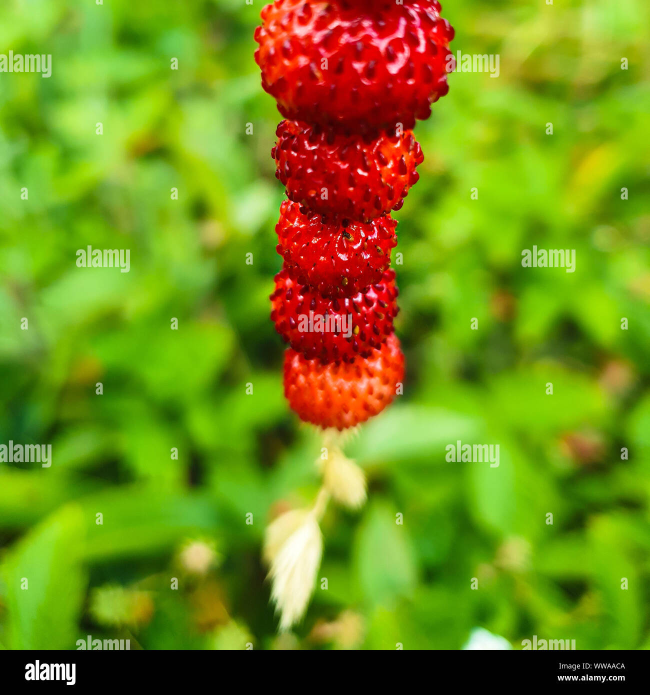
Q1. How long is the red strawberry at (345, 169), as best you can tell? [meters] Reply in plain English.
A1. The physical length of the red strawberry at (345, 169) comes to roughly 0.013 meters.

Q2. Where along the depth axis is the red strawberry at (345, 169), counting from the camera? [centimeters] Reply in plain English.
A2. From the lens, the red strawberry at (345, 169) is about 8.0 centimeters away.

